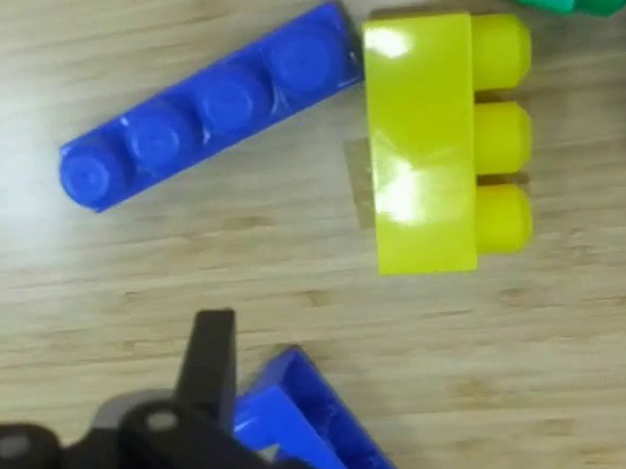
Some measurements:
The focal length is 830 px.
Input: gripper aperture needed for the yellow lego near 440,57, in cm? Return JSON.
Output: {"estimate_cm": 5.9}
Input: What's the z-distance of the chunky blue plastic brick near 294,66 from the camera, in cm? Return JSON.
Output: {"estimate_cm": 29.6}
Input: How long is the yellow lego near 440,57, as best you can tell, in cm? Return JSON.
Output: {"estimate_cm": 9.5}
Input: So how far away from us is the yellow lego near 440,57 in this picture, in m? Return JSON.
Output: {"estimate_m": 0.294}
